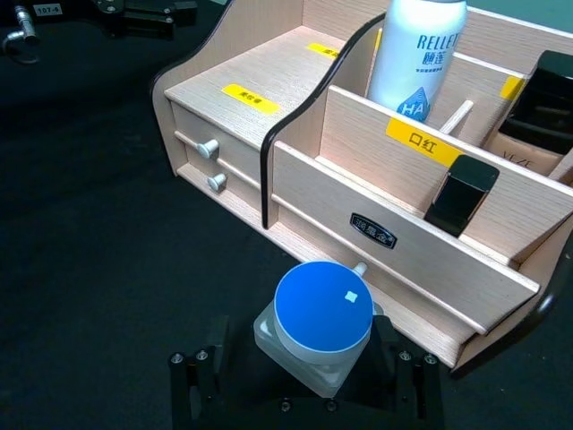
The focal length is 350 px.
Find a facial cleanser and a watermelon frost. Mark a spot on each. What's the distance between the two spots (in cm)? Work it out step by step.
Facial cleanser: at (415, 59), depth ~ 19.9 cm
Watermelon frost: at (320, 322), depth ~ 18.2 cm
Difference in the image plane ~ 15.4 cm
Depth difference = 19.9 - 18.2 = 1.7 cm
Distance = sqrt(difference in the image plane**2 + depth difference**2) = sqrt(15.4**2 + 1.7**2) = 15.5 cm
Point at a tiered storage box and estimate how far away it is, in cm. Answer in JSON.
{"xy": [269, 81], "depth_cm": 28.1}
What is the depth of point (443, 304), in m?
0.202
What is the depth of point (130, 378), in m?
0.213
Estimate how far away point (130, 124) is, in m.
0.372
